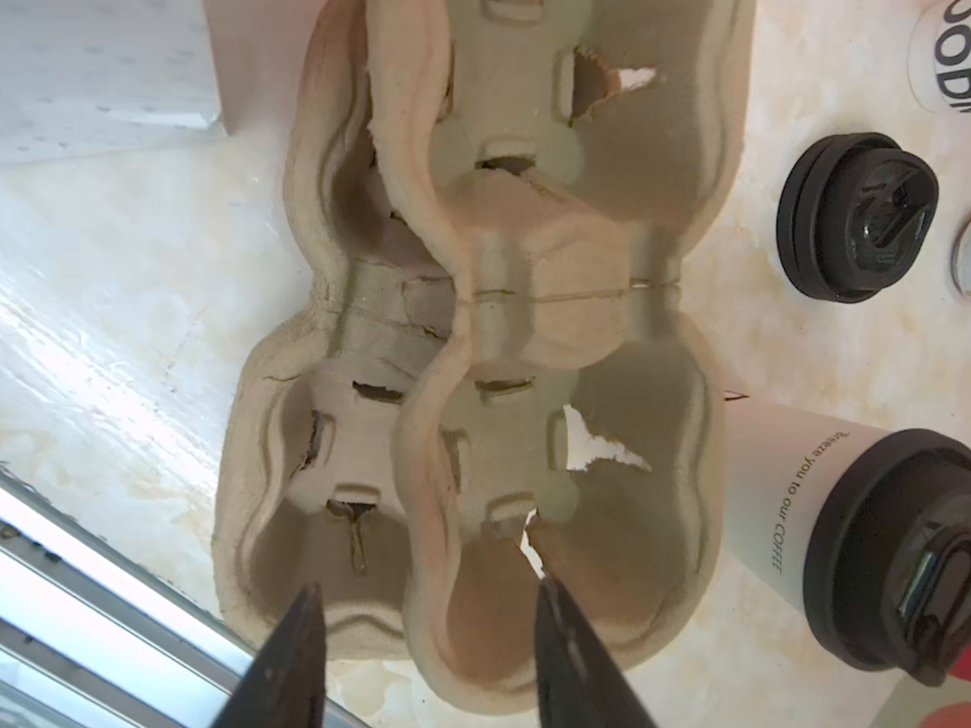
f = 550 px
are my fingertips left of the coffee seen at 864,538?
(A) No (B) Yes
(B) Yes
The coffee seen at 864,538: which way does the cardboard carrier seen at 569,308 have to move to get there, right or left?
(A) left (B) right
(B) right
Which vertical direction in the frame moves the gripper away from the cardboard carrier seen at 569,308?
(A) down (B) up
(A) down
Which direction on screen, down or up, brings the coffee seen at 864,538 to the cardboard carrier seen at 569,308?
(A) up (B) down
(A) up
